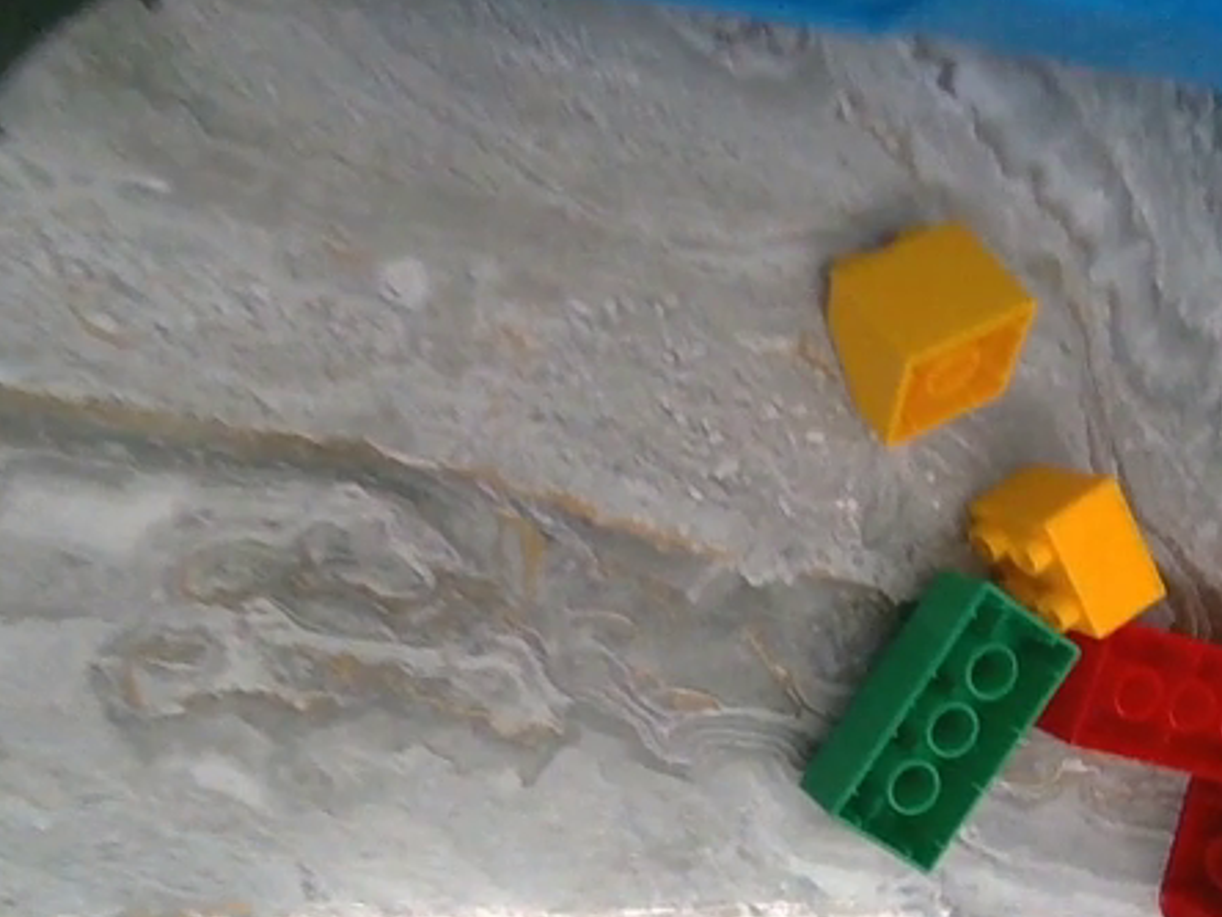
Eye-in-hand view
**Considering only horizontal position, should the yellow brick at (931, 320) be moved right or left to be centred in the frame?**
left

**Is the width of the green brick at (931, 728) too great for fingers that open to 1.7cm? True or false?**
true

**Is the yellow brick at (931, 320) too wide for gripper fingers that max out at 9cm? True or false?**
false

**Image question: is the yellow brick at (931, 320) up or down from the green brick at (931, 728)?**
up

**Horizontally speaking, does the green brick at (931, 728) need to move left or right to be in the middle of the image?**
left

